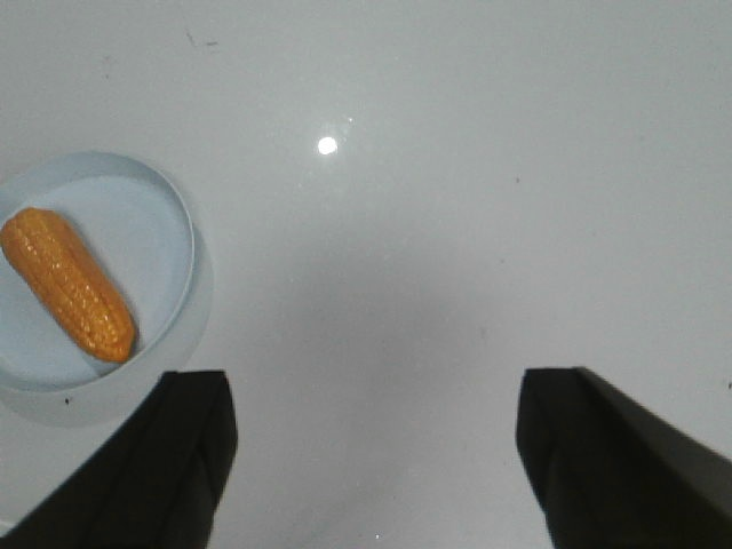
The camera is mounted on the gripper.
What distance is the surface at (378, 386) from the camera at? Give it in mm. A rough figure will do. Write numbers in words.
three hundred seventy-one millimetres
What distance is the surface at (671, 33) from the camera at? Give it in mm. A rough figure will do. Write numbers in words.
four hundred thirty-seven millimetres
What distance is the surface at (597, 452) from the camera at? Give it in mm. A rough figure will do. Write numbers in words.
eighty-six millimetres
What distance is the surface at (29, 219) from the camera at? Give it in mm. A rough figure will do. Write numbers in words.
three hundred eighty-five millimetres
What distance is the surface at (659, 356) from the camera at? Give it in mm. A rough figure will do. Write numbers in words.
three hundred sixty-one millimetres
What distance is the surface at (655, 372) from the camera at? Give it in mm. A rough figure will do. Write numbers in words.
three hundred fifty-eight millimetres
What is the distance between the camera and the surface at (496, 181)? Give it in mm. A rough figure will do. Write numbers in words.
four hundred eleven millimetres
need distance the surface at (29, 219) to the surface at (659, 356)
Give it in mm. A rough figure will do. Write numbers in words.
four hundred twenty-five millimetres
